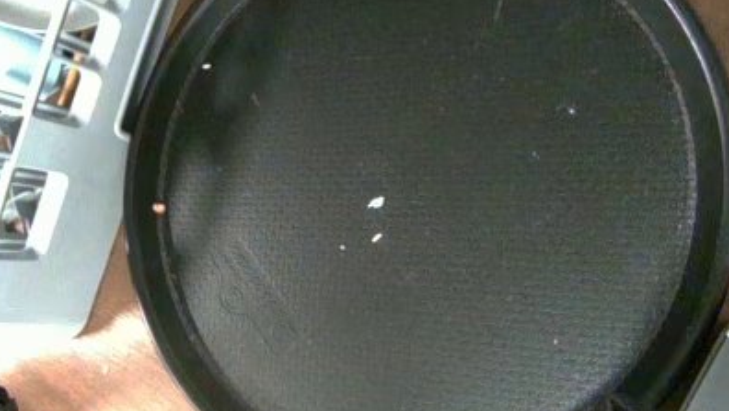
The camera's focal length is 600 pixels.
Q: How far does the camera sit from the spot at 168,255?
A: 418 mm
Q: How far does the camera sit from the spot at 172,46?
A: 408 mm
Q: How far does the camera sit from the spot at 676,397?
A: 310 mm
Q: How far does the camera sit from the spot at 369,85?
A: 375 mm
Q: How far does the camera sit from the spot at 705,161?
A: 304 mm
